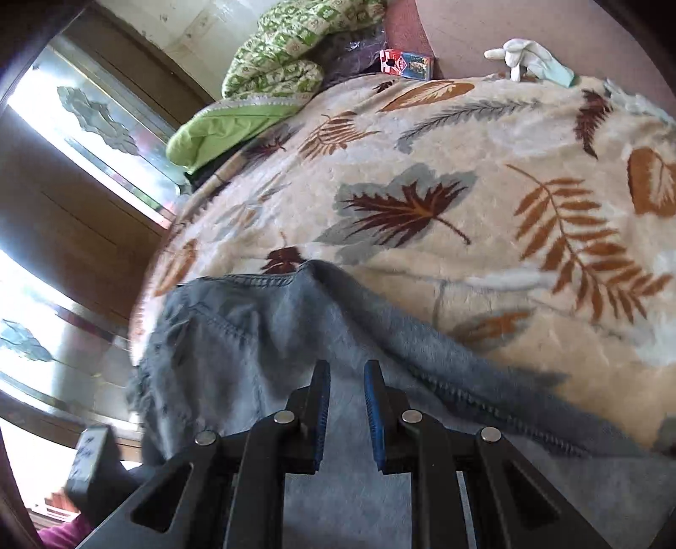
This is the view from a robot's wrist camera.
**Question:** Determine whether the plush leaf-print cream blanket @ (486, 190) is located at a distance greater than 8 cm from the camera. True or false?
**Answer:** True.

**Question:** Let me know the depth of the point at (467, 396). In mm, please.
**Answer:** 131 mm.

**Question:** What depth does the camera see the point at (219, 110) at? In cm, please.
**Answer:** 41.8 cm.

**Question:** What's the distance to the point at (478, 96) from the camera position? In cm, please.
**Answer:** 25.8 cm.

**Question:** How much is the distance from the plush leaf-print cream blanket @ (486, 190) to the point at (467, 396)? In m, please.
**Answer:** 0.179 m.

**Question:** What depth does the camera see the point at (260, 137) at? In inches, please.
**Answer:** 18.4 in.

